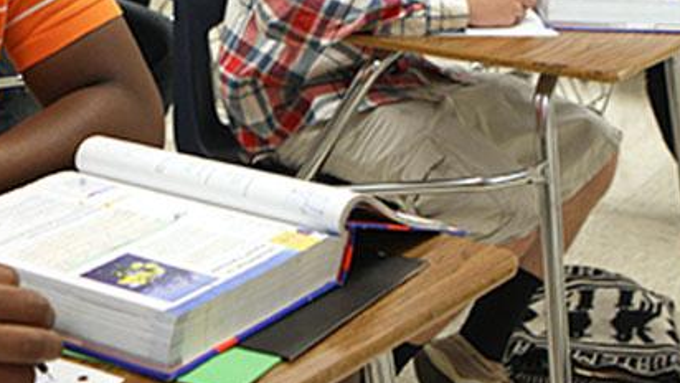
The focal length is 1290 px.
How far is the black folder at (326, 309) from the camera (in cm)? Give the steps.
Endpoints: (254, 351), (398, 234)
True size ~ 14.8 cm
Size in the image = sqrt((398 - 254)**2 + (351 - 234)**2) = 186 px
Depth = focal length * true size / size in the image = 1290 * 14.8 / 186 = 102.6 cm
